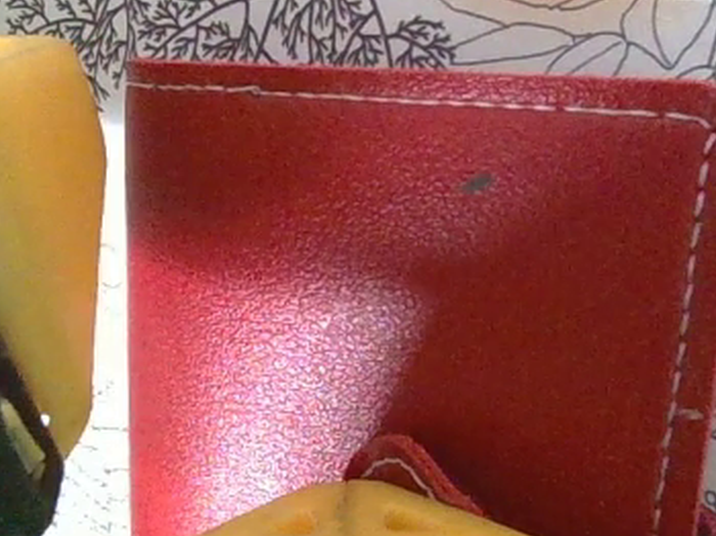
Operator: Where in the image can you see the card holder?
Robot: (418,279)
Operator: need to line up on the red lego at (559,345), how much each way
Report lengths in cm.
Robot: no red lego in view
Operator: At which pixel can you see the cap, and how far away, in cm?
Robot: not found
